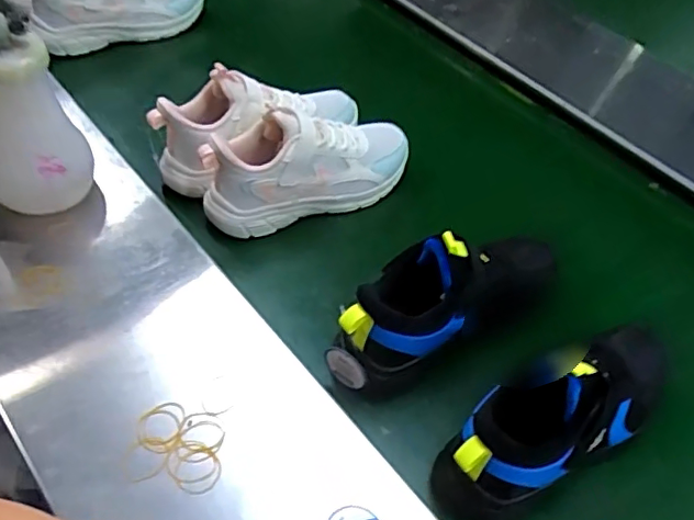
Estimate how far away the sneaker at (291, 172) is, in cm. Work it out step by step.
Edge pixels: (203, 201), (409, 142)
Real span parallel to the image plane ~ 24.8 cm
Span in pixels = sqrt((409 - 203)**2 + (201 - 142)**2) = 214 px
Focal length ~ 620 px
Depth = focal length * real span / span in pixels = 620 * 24.8 / 214 = 71.9 cm
